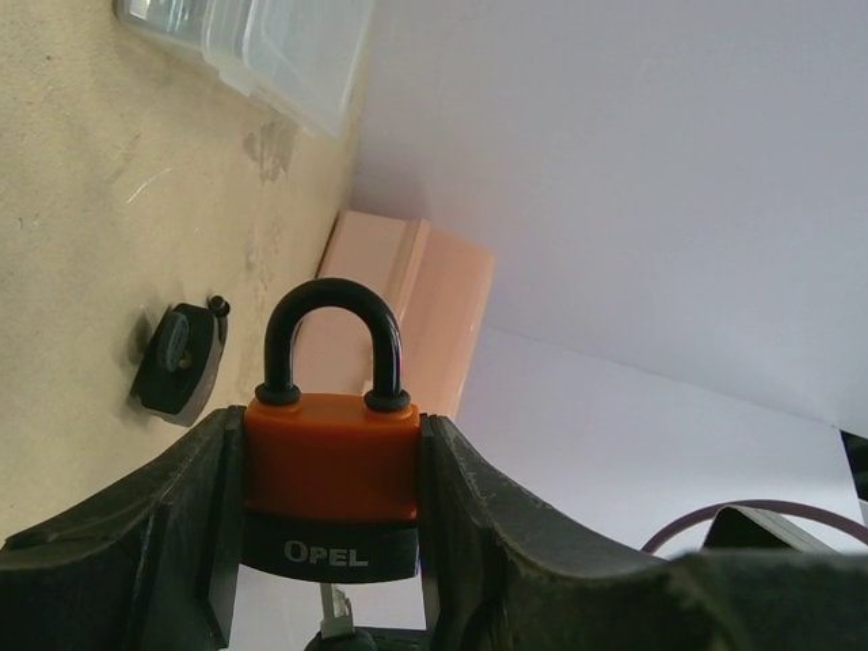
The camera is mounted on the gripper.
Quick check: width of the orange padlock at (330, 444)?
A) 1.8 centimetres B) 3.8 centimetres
B) 3.8 centimetres
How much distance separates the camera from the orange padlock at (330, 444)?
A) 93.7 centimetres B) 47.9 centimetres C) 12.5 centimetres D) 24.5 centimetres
C) 12.5 centimetres
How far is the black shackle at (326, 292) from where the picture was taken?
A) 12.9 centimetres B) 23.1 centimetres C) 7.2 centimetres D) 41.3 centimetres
A) 12.9 centimetres
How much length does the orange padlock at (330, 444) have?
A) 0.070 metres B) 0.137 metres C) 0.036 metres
A) 0.070 metres
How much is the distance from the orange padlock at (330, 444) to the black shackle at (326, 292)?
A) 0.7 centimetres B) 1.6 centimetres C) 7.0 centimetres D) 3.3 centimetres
D) 3.3 centimetres
